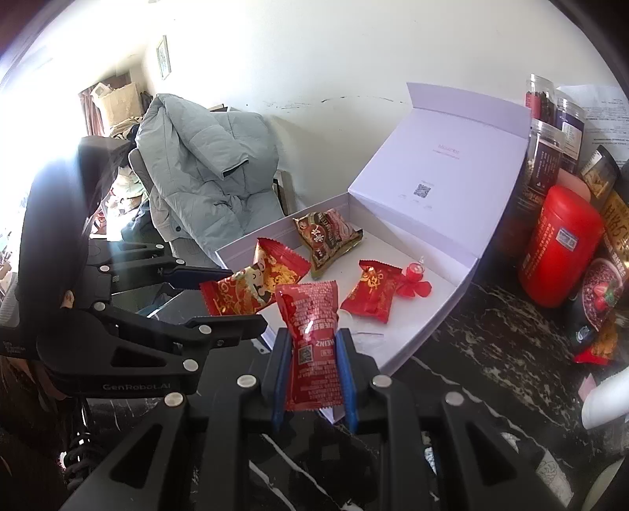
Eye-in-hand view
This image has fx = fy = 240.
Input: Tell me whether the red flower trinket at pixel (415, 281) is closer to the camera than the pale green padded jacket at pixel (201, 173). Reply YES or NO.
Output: YES
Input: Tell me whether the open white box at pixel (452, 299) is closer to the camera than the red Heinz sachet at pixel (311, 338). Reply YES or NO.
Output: NO
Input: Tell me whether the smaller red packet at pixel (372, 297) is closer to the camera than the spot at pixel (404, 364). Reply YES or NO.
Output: NO
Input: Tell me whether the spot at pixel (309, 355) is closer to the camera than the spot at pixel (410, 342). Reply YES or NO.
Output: YES
